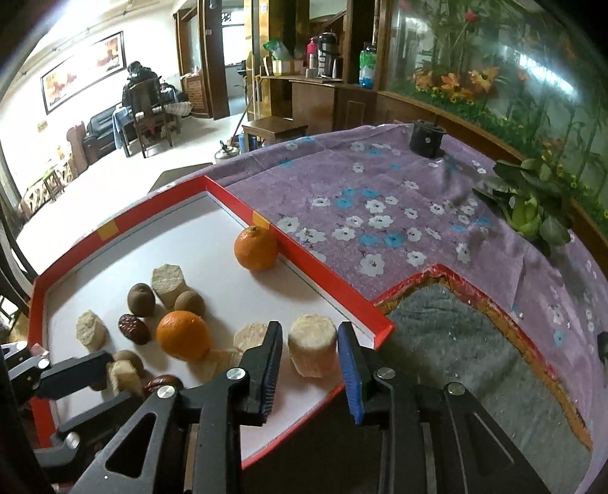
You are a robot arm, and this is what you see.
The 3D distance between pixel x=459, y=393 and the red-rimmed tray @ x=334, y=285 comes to 106 mm.
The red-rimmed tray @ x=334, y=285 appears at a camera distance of 156 mm.
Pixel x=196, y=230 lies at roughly 217 mm from the camera.
